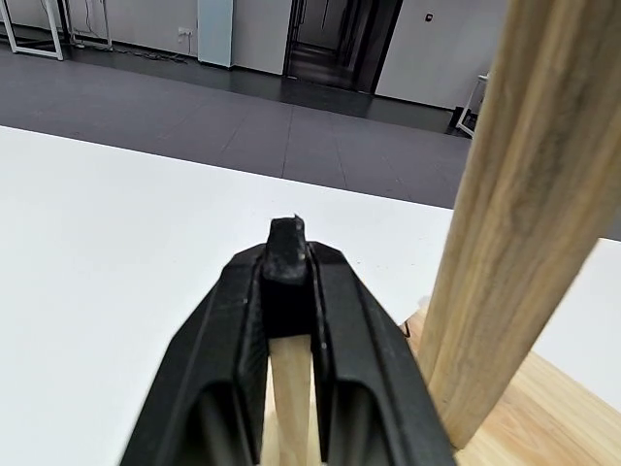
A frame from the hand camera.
**Question:** Tell me the distance between the camera and the spot at (33, 316). Tell me briefly.
**Answer:** The depth is 20 cm.

**Question:** Tell me whether the spot at (55, 283) is closer to the camera than the spot at (106, 253). Return a boolean.
**Answer:** true

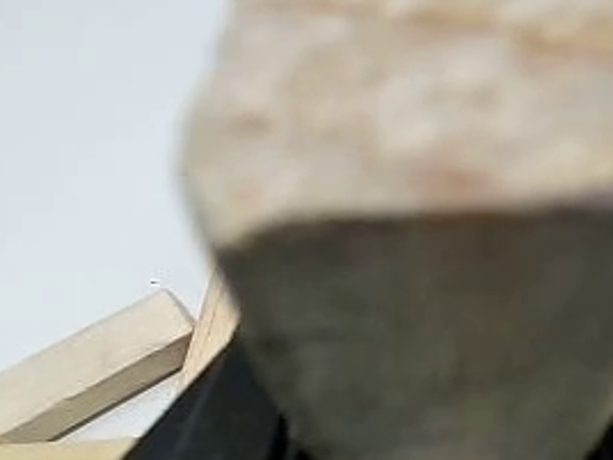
**Question:** Tell me the distance between the camera and the spot at (3, 337). Tell me briefly.
**Answer:** The depth is 34 cm.

**Question:** Tell me whether the spot at (186, 346) is closer to the camera than the spot at (335, 218). Return a boolean.
**Answer:** false

